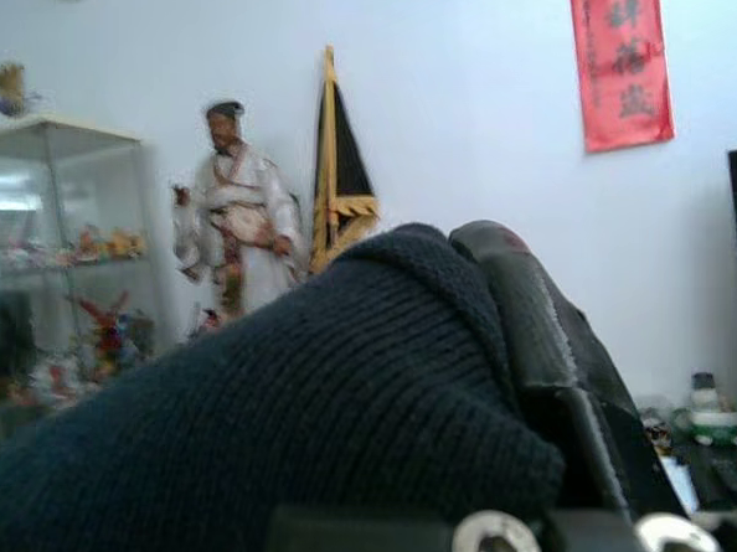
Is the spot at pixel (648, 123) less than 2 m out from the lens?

Yes

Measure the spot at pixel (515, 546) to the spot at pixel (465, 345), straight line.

26 mm

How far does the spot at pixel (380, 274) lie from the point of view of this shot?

68 mm

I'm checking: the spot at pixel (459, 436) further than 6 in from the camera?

No

